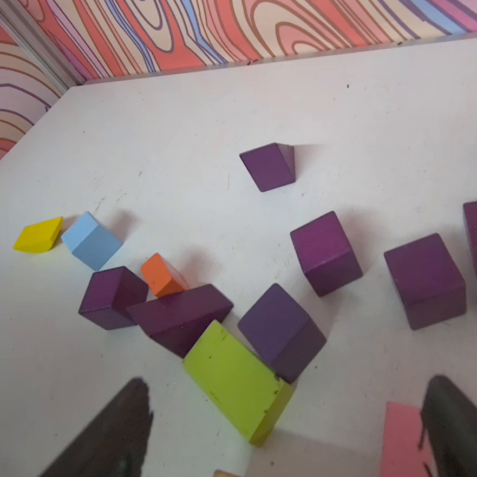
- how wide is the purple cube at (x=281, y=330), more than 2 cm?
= yes
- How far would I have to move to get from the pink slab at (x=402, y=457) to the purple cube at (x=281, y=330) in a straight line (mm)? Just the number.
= 72
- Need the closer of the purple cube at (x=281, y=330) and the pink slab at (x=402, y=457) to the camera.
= pink slab
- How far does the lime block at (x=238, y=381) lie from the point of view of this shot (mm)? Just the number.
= 194
